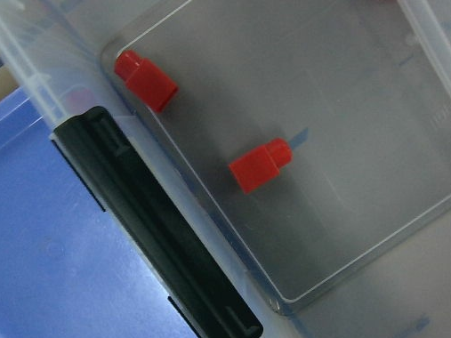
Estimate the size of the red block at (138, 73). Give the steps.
Physical size: about 6.0 cm
Endpoints: (119, 56), (169, 101)
Apparent size = sqrt((169 - 119)^2 + (101 - 56)^2) = 67 px
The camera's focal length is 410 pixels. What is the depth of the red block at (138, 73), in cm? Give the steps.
Depth = focal length * physical size / apparent size = 410 * 6.0 / 67 = 36.7 cm
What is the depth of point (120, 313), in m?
0.433
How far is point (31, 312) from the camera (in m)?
0.429
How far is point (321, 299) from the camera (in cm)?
43.6
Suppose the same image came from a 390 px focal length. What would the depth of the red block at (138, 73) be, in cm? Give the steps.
Depth = focal length * physical size / apparent size = 390 * 6.0 / 67 = 34.9 cm
